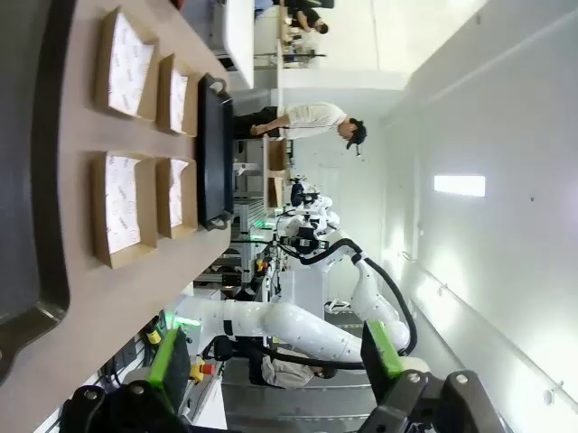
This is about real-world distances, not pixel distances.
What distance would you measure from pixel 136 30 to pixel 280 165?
88.12 inches

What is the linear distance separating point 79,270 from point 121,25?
0.34 meters

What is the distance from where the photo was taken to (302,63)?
4.06 metres

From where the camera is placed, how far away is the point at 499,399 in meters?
2.02

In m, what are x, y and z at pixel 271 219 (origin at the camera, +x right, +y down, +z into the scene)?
(-0.109, -0.032, 3.037)

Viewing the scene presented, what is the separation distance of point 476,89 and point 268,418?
423.3cm

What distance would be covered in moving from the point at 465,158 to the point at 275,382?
2754 millimetres

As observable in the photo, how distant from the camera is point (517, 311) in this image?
2.00 metres

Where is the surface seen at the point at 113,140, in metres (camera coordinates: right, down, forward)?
(-0.240, -0.117, 0.410)

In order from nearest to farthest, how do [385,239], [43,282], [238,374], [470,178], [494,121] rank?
1. [43,282]
2. [494,121]
3. [470,178]
4. [238,374]
5. [385,239]

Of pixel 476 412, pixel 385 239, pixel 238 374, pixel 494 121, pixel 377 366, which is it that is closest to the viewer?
pixel 476 412

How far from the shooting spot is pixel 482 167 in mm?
2531

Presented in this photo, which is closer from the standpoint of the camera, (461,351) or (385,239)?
(461,351)

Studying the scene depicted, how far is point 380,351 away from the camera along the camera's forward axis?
10.8 centimetres

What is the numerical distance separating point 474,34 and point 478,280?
7.537 ft

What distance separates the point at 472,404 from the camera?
0.238 feet

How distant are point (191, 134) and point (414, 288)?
4.00 metres

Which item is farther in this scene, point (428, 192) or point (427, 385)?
point (428, 192)

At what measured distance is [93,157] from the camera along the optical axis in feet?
1.19

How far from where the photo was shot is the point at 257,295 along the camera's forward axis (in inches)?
108.39

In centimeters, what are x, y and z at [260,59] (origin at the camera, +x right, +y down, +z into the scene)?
(-28.8, -209.4, 381.7)

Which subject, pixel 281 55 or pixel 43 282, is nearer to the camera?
pixel 43 282

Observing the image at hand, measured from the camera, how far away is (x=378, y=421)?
0.07 meters
